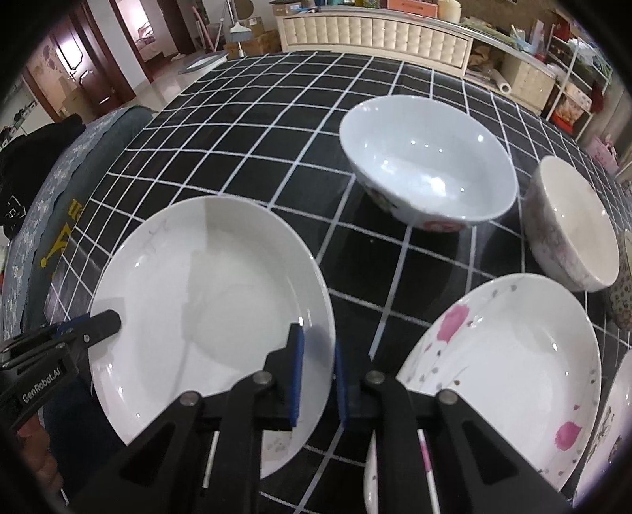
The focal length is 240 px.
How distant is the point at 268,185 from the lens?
18.1 cm

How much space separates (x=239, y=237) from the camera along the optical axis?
0.139 metres

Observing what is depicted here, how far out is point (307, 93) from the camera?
0.234 meters

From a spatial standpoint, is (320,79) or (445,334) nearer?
(445,334)

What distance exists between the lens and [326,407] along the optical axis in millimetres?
120

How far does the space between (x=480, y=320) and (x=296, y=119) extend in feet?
0.777

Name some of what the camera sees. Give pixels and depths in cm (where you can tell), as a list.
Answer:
- white bowl [429, 162]: 15.1 cm
- cream bowl [573, 222]

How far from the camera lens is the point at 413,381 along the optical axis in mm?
99

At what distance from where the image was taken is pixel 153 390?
121 millimetres

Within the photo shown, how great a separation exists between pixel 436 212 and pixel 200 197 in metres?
0.135

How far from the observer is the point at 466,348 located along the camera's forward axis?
0.113 meters

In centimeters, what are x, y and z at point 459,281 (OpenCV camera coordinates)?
(9.3, 0.9, 13.9)

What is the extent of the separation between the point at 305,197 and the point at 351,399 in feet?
0.465

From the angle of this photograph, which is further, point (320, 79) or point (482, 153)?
point (320, 79)

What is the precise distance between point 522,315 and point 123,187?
401mm

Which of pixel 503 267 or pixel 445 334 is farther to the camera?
pixel 503 267

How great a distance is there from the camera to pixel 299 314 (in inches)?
4.74

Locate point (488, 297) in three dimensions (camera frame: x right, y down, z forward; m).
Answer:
(0.091, 0.016, 0.104)
